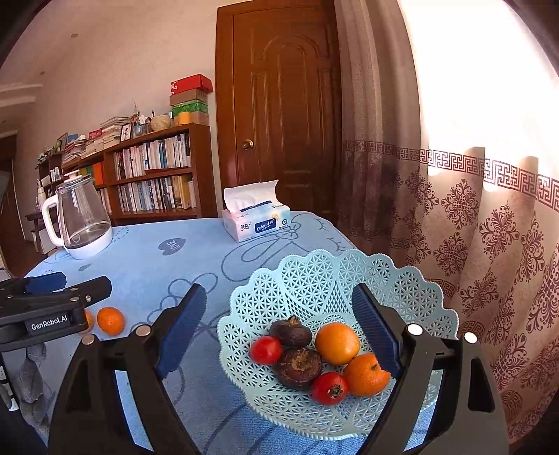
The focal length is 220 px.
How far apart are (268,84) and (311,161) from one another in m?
0.577

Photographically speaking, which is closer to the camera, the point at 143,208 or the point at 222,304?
the point at 222,304

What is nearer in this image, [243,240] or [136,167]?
[243,240]

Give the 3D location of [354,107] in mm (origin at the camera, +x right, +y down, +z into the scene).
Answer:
(354, -557, 833)

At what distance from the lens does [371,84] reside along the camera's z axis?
702mm

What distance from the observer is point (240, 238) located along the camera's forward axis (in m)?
0.417

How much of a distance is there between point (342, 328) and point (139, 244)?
17.81 inches

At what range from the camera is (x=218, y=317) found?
23.5 centimetres

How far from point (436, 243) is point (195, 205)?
1267mm

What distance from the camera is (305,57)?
103.2 cm

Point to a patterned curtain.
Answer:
(489, 245)

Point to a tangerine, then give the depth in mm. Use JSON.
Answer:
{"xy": [365, 375], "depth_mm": 125}

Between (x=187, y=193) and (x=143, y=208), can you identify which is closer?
(x=187, y=193)

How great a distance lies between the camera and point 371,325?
0.273 ft

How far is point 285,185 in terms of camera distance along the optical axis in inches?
53.42

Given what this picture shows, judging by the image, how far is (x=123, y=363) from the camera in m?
0.054

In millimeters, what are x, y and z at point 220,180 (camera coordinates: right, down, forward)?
(-384, -328, 1390)

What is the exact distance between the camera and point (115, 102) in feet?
3.657

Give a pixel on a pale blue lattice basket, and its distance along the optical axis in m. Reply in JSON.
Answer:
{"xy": [314, 273], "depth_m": 0.257}

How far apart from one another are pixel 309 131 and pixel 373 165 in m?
0.559
